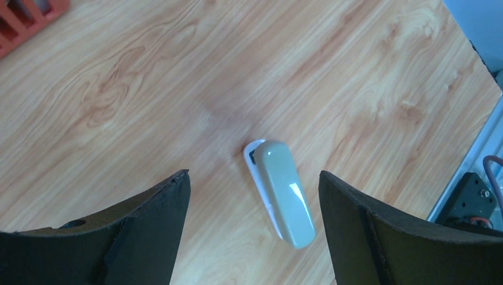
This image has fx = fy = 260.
Q: What forward distance along the gripper's axis separates the fingertips from the red basket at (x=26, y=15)? Roughly is fine. Tell me briefly.
A: 10 centimeters ahead.
Q: which way to nudge the arm for the red basket, left or right
Tell me briefly.
A: My answer: left.
